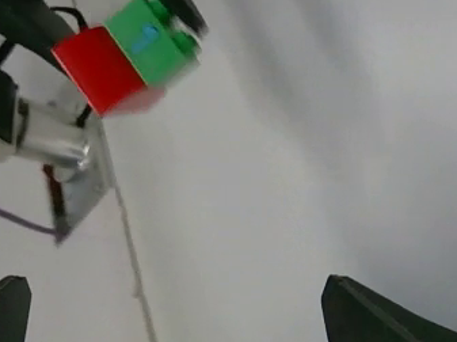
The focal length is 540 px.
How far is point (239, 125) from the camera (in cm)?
43.5
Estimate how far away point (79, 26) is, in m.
0.69
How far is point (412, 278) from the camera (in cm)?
30.4
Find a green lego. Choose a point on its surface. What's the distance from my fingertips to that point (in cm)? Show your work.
Where the fingertips would meet: pixel (174, 290), depth ≈ 14.9 cm
Green lego: pixel (157, 49), depth ≈ 21.6 cm
Ahead = object depth - fingertip depth = 21.6 - 14.9 = 6.7 cm
Right of the fingertips ≈ -0.8 cm
Down from the fingertips ≈ -8.8 cm
Straight-line distance = √(ahead² + right² + down²) = √(6.7² + (-0.8)² + (-8.8)²) = 11.1 cm
